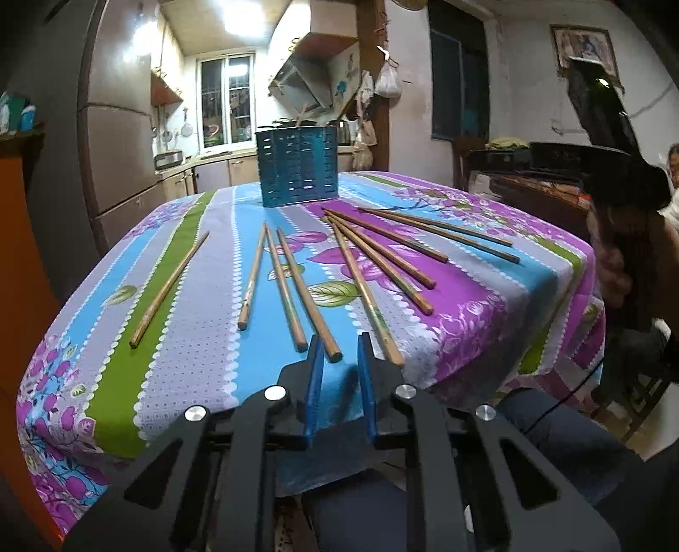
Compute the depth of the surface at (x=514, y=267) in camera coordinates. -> ~22 centimetres
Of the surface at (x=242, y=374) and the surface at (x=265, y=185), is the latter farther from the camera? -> yep
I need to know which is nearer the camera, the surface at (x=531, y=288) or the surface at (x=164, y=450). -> the surface at (x=164, y=450)
